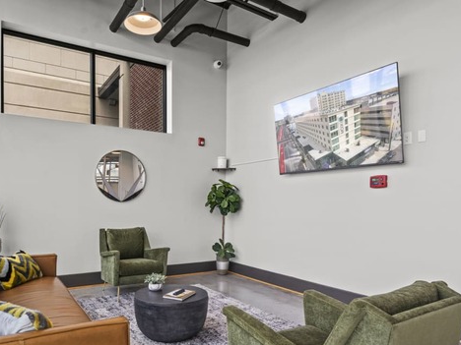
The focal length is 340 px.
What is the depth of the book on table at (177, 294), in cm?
311.5
